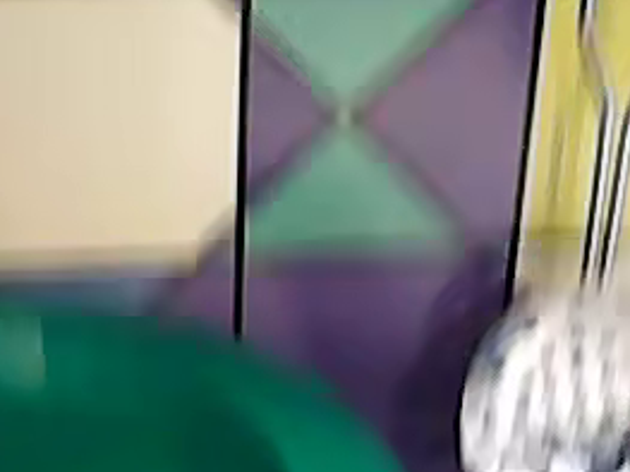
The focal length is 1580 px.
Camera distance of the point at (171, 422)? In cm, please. 31.7
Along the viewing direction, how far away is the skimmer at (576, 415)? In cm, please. 35.1
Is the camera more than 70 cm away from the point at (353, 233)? No.
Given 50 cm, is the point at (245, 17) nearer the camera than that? Yes.
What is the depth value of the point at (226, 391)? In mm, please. 307
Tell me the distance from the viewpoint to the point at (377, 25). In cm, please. 32.7
